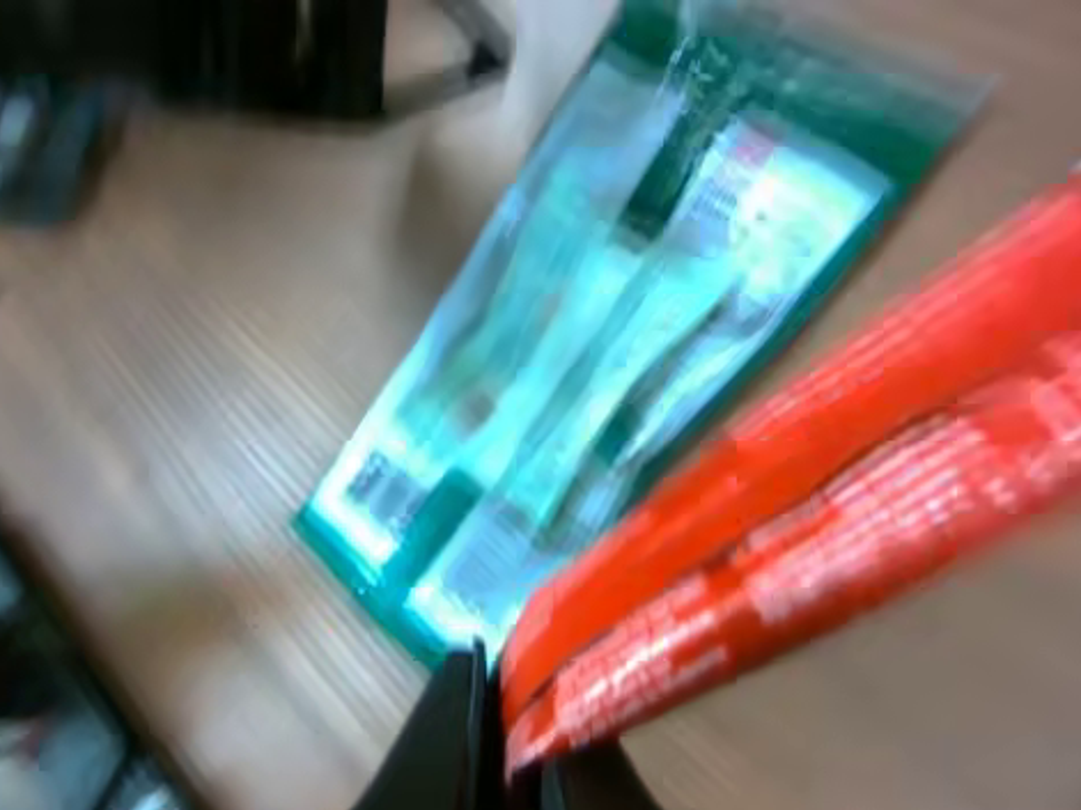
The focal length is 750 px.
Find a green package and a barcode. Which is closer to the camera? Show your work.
Green package: pixel (742, 141), depth ≈ 27.7 cm
Barcode: pixel (386, 492), depth ≈ 33.9 cm
Compare the depths: 27.7 < 33.9
Closer to the camera: green package
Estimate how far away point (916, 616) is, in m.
0.255
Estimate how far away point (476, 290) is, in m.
0.322
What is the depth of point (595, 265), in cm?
29.8
